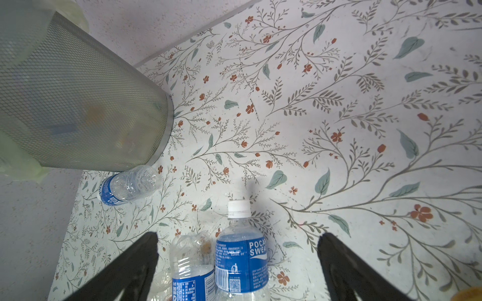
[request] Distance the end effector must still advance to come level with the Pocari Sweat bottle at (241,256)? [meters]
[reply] It's 0.055 meters.
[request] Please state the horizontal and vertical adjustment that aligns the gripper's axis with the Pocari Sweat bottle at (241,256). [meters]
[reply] Move the gripper 0.002 meters right and 0.098 meters down.
